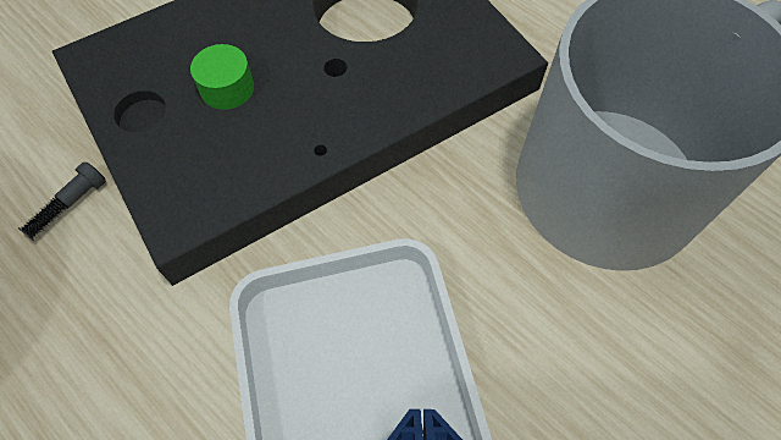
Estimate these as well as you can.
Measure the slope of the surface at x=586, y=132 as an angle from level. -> 90 deg.
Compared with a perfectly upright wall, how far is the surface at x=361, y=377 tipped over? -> 90 deg.
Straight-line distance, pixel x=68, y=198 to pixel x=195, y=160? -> 6 cm.
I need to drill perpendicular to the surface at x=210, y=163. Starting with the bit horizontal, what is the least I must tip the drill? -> 90 deg.
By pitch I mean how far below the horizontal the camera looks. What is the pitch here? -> 63 deg.
